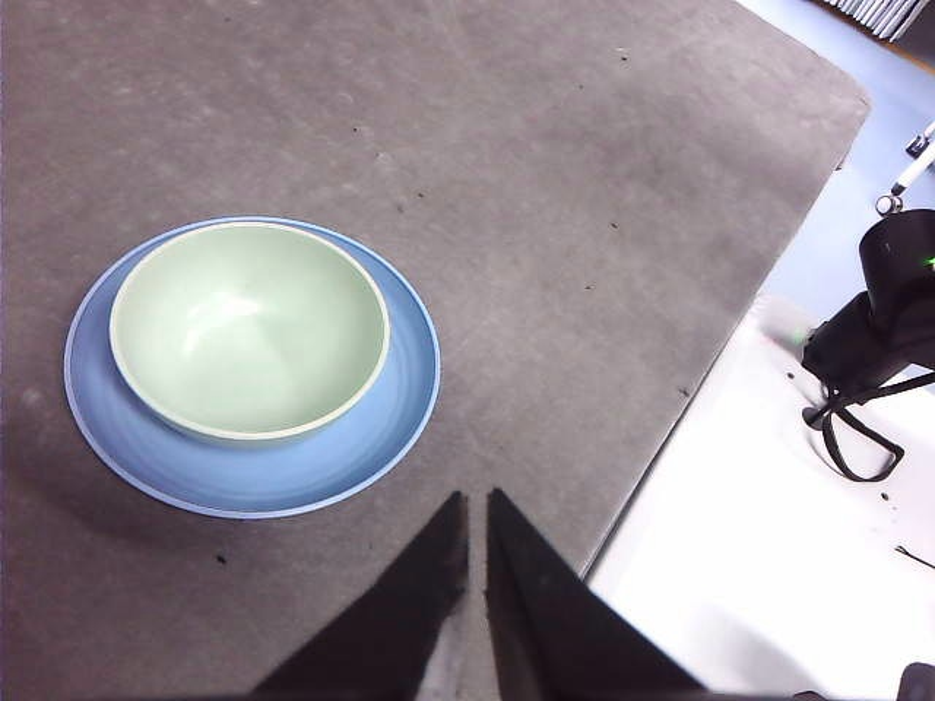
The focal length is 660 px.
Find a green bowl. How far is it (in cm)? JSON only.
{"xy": [252, 327], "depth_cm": 40.6}
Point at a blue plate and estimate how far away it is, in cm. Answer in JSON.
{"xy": [294, 478], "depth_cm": 36.5}
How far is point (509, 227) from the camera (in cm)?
52.4
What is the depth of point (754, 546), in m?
0.424
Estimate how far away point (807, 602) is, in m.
0.411
